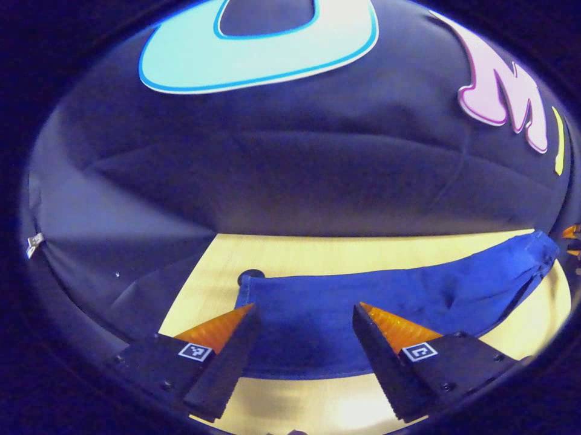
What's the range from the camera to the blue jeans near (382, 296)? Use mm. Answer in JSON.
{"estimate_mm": 299}

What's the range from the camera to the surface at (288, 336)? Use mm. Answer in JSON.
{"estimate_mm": 248}

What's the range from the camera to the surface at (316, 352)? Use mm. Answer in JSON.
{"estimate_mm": 220}

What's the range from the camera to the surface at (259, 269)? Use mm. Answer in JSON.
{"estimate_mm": 393}

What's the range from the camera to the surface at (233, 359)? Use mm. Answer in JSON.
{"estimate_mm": 76}

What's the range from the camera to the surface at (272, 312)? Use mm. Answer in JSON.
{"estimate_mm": 294}

